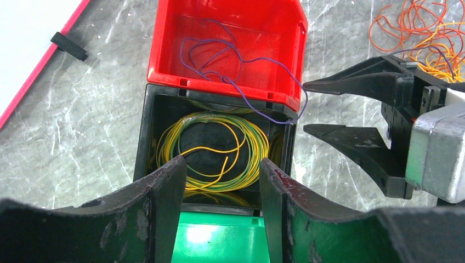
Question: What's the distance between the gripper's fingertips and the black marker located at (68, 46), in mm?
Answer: Roughly 229 millimetres.

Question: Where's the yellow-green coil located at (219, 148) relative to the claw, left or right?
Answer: Left.

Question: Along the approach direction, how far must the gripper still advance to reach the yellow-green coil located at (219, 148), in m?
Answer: Roughly 0.101 metres.

